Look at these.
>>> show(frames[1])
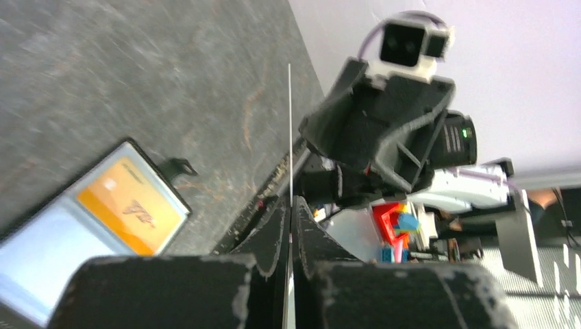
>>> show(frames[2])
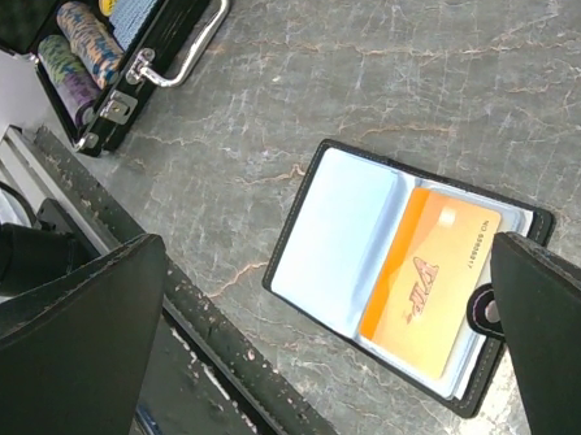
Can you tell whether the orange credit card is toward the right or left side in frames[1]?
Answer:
left
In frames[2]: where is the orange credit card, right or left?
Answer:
right
